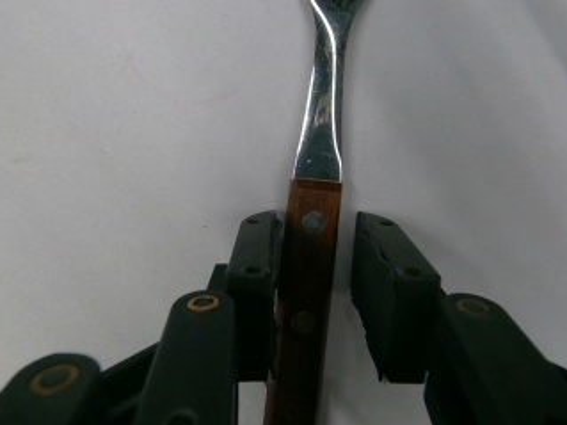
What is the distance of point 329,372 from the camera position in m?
0.113

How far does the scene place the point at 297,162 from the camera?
0.099 meters

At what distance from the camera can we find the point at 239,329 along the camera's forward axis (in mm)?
68

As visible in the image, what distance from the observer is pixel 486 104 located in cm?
10.2

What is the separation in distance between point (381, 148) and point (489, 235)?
3.9 cm

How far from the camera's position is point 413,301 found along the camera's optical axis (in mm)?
68

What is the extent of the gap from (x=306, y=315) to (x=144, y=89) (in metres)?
0.070

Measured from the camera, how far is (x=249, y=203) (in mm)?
105

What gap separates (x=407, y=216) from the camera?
106mm

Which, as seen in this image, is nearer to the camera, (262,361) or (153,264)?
(262,361)

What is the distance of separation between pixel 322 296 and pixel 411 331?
21mm

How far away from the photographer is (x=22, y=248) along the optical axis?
0.350ft

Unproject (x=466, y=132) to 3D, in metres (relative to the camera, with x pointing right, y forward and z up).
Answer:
(0.048, 0.103, 0.021)

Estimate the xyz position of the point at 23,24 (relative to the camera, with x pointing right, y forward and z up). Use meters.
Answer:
(-0.067, 0.098, 0.049)

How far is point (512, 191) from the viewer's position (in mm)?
105

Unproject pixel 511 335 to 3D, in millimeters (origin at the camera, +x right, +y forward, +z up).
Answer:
(34, 59, -19)

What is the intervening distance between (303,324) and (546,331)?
7.5 centimetres

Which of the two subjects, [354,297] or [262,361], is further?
[354,297]

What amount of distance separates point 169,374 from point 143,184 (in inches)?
2.59

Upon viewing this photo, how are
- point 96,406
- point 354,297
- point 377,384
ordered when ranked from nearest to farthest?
1. point 96,406
2. point 354,297
3. point 377,384

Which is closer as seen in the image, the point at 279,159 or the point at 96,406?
the point at 96,406

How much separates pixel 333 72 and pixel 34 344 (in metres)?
0.113

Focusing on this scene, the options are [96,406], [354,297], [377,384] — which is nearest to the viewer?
[96,406]
